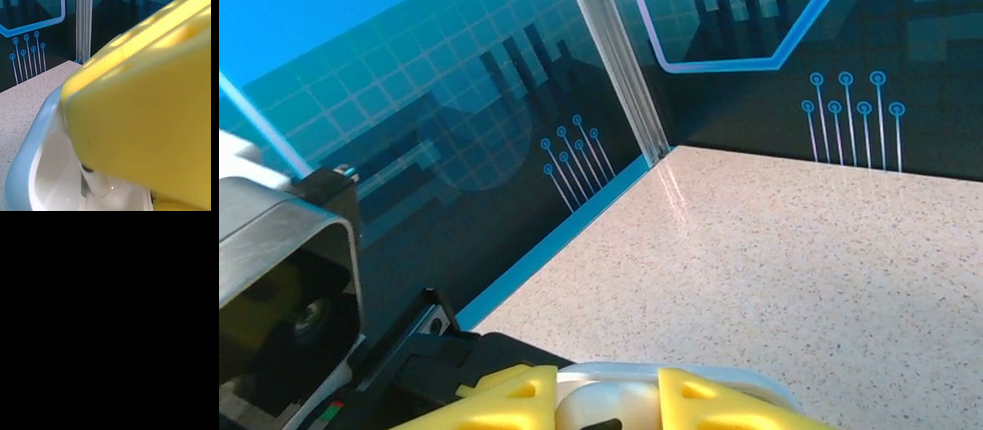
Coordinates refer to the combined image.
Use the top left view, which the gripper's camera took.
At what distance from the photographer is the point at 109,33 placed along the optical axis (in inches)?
31.11

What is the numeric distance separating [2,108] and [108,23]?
1.389 feet

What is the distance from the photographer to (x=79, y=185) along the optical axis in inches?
2.63

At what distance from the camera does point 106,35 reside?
2.621 feet

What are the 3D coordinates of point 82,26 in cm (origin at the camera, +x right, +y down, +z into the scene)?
(-7.8, -26.8, 80.9)

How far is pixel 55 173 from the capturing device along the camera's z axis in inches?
2.40

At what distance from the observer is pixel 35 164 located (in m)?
0.054

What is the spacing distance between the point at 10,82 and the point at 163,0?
1.579ft

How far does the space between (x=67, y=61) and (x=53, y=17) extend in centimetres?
16.9

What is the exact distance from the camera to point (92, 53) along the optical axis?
34.31 inches

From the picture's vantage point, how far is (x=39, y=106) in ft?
2.006

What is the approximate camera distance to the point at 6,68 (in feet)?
2.117

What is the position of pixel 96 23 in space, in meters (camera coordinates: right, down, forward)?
(-0.031, -0.275, 0.804)

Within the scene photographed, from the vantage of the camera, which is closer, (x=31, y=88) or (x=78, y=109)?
(x=78, y=109)

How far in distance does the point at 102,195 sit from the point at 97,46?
31.97 inches

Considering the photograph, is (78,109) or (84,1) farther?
(84,1)

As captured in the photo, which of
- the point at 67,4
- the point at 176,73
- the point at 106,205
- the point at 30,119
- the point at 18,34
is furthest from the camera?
the point at 67,4

